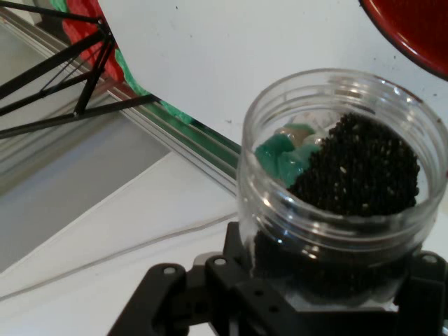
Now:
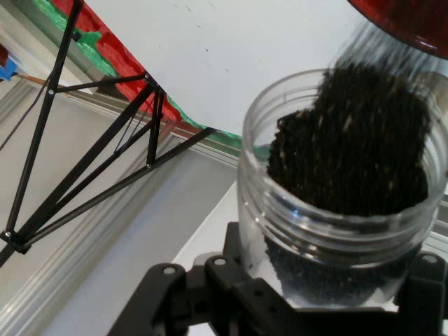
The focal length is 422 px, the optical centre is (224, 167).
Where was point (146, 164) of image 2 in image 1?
[73, 113]
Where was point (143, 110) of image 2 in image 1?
[83, 59]
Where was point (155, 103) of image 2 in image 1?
[100, 55]
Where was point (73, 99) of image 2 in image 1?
[8, 26]
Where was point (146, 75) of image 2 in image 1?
[100, 21]
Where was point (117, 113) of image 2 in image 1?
[51, 53]
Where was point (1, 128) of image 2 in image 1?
out of view
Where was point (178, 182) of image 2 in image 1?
[101, 143]
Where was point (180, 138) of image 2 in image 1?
[115, 99]
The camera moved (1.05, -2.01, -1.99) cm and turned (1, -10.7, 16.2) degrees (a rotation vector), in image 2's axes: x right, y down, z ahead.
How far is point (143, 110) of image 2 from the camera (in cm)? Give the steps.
In image 1: (83, 59)
Lens distortion: small
Corrected for the turn = (83, 59) rotated by (-1, 10.7, -16.2) degrees = (144, 102)
Parallax in y = 102 − 110 = -8 px, too small to triangulate
Estimated depth ≈ 120.0 cm
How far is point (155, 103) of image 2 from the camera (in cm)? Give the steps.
In image 1: (100, 55)
Lens distortion: small
Corrected for the turn = (100, 55) rotated by (-1, 10.7, -16.2) degrees = (158, 94)
Parallax in y = 94 − 103 = -9 px, too small to triangulate
Estimated depth ≈ 90.7 cm
